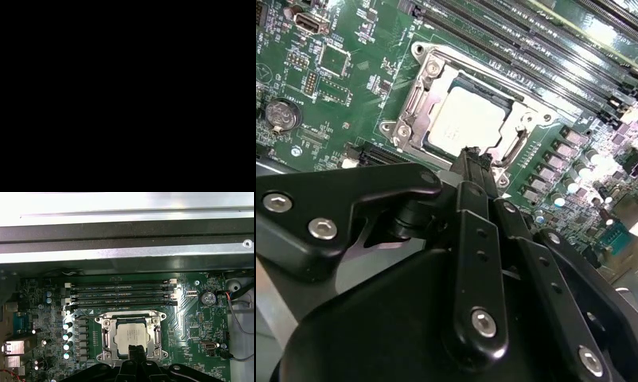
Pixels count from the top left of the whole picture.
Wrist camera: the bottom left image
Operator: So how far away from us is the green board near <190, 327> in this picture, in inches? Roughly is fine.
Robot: Roughly 9 in.
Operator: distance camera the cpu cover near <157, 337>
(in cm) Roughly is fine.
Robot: Roughly 22 cm.
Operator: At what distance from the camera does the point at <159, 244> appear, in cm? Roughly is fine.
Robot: Roughly 8 cm.
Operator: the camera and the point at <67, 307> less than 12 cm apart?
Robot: No.
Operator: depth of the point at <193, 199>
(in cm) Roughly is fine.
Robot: Roughly 26 cm.
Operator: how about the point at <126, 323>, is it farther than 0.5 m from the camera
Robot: No.
